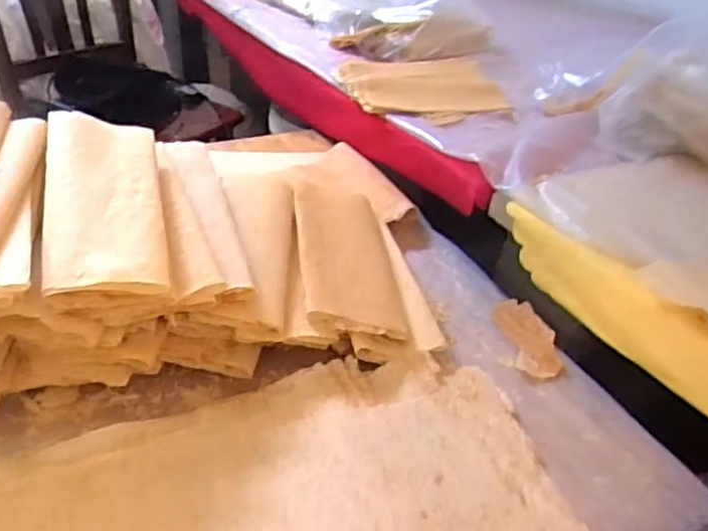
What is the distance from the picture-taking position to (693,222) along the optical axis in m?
0.781

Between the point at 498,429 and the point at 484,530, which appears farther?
the point at 498,429

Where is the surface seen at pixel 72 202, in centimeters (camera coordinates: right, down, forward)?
(-28.1, -6.3, 64.8)

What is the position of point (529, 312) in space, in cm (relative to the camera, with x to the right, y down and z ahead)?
(22.6, 6.0, 84.1)

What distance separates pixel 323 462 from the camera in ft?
2.009

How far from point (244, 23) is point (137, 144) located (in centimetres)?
96.1

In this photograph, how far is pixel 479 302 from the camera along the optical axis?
857 millimetres

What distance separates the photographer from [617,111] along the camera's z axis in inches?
38.82

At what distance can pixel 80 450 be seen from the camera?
0.619 m

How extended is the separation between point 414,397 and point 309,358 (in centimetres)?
13.0

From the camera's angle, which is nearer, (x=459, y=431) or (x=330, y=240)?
(x=459, y=431)

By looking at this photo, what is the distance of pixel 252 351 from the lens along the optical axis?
0.723 m

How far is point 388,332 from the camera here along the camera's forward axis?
0.749m

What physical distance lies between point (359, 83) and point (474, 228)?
1.046ft

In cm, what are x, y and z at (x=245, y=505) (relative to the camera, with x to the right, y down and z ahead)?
(-9.4, 20.9, 56.6)

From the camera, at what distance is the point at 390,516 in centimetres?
56.9

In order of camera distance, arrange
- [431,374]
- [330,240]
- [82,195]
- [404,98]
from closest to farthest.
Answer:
[82,195] < [431,374] < [330,240] < [404,98]

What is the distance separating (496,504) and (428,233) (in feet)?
1.573

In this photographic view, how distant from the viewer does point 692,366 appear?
63.2cm

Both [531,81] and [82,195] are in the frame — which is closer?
[82,195]

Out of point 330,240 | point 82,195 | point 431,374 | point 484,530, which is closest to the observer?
point 484,530

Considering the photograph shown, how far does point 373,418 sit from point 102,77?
1.260 m

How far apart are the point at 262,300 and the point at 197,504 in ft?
0.745
